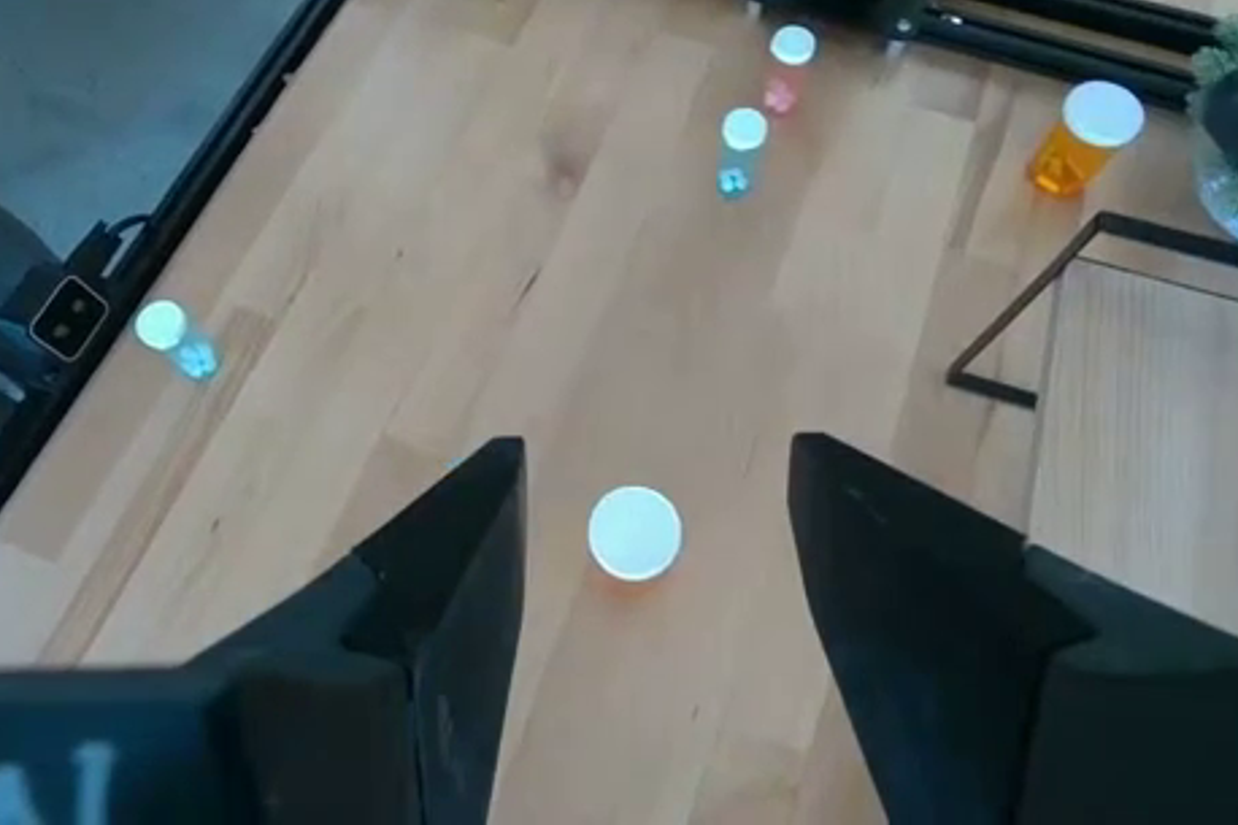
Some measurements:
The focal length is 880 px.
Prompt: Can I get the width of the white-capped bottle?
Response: 0.05 meters

